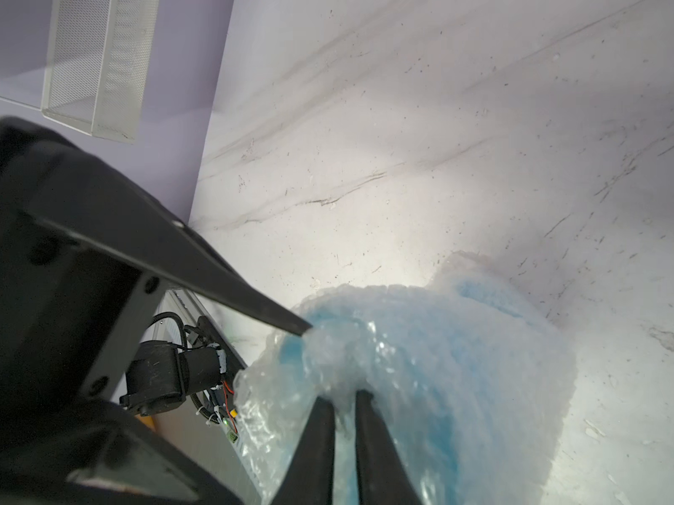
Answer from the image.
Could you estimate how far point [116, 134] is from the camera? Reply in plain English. Relative to the camera, point [116, 134] sits at a depth of 422 mm.
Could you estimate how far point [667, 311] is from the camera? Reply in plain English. Relative to the camera, point [667, 311] sits at a depth of 166 mm.
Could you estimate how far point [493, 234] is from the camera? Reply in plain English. Relative to the camera, point [493, 234] sits at a depth of 229 mm.
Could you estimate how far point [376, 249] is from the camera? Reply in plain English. Relative to the camera, point [376, 249] sits at a depth of 301 mm.
